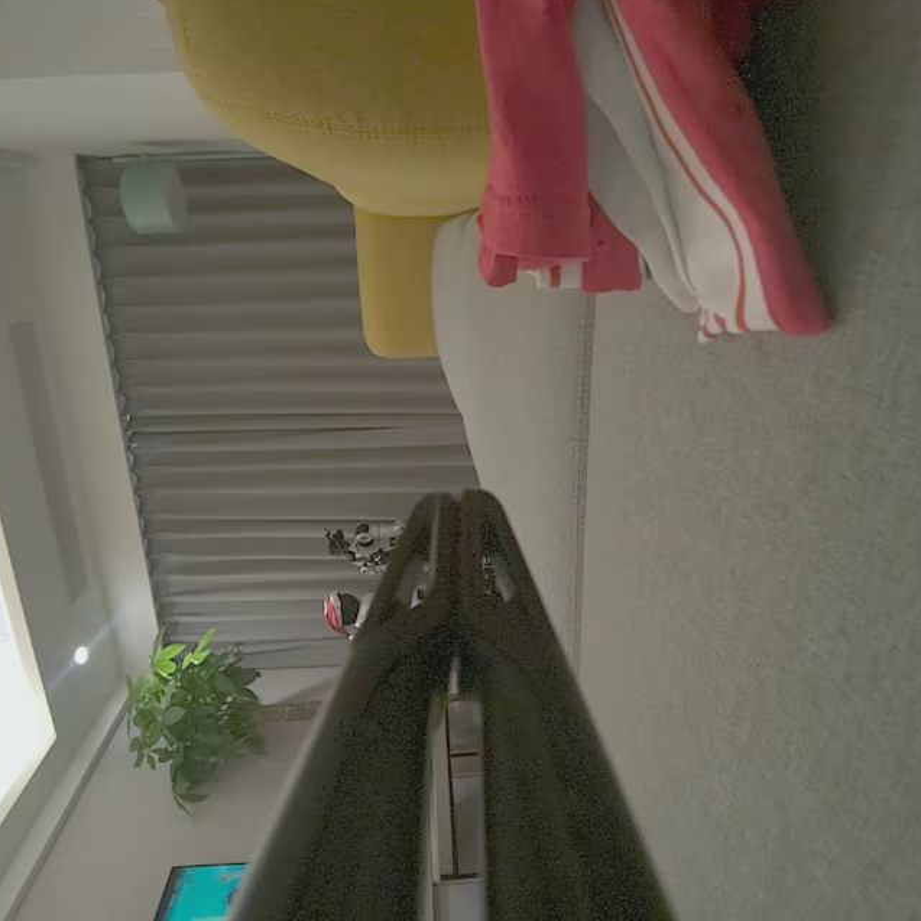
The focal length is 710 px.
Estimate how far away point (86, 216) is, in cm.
353.7
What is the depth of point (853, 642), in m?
0.185
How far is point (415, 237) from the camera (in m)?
2.805
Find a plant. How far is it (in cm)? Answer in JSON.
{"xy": [190, 699], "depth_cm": 354.8}
